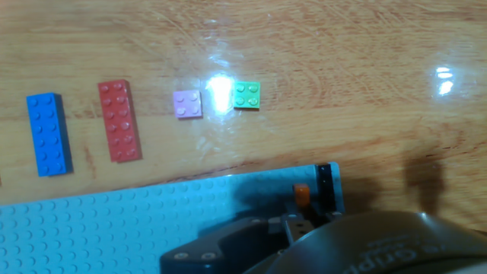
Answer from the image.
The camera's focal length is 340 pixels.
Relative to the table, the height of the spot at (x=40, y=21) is 0 mm.
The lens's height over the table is 221 mm.
